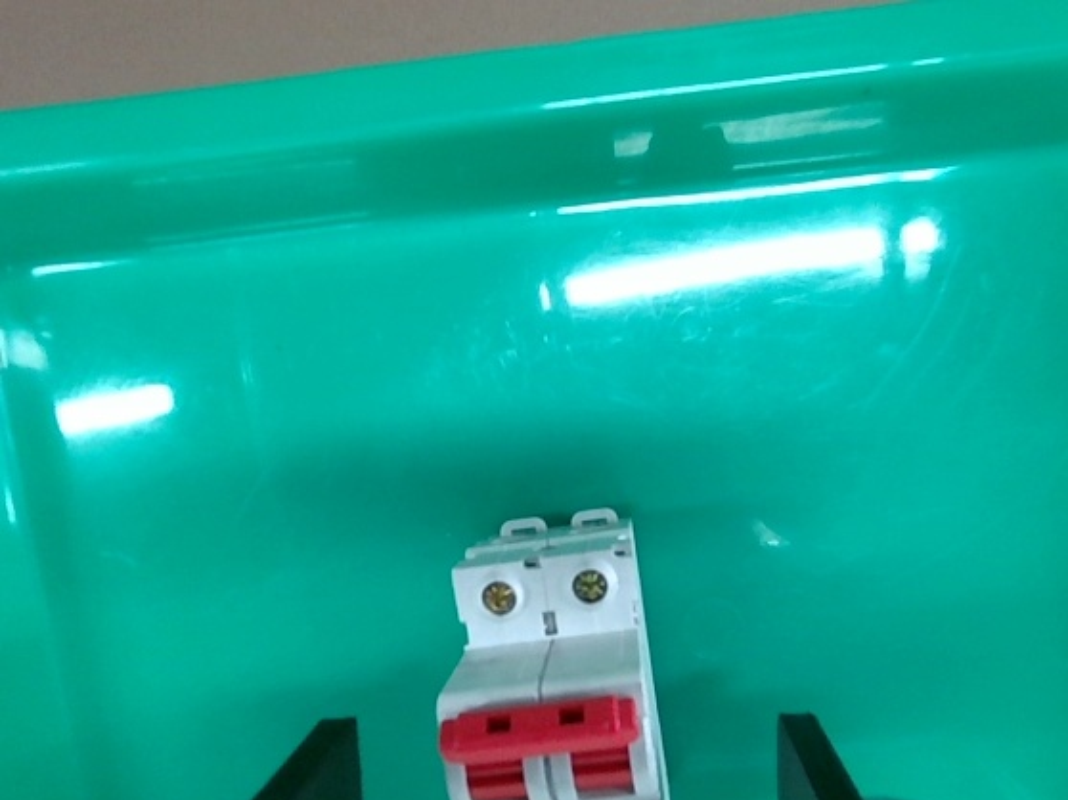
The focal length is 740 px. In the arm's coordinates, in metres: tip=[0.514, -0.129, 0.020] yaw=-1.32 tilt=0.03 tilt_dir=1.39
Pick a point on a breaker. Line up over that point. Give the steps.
Breaker: at (554, 739)
Where the gripper would land: (568, 731)
Offset right in the picture ≈ 0.001 m
Offset up in the picture ≈ 0.017 m
Picture right, in the arm's axes = (cos(yaw), sin(yaw)) = (cos(-1.32), sin(-1.32)) = (0.248, -0.969)
Picture up, in the arm's axes = (-sin(yaw), cos(yaw)) = (0.969, 0.248)
Move = offset right · picture right + offset up · picture up = 0.001 · (0.248, -0.969) + 0.017 · (0.969, 0.248) = (0.017, 0.003) m
Target = tip + move = (0.514, -0.129) + (0.017, 0.003) = (0.531, -0.126) m
Length of the move = √(0.017² + 0.003²) = 0.017 m
Lined up before the move (within 0.02 m)? 0.017 < 0.02, so yes
